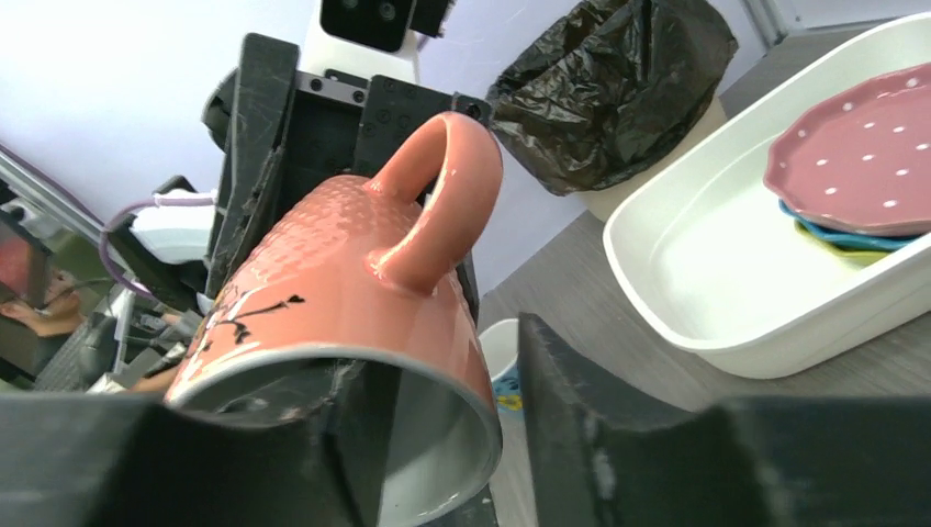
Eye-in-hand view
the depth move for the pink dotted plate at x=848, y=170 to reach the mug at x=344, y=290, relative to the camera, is closer
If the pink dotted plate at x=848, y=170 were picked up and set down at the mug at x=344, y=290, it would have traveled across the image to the left.
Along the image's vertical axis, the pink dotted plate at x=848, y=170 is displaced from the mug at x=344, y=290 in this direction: up.
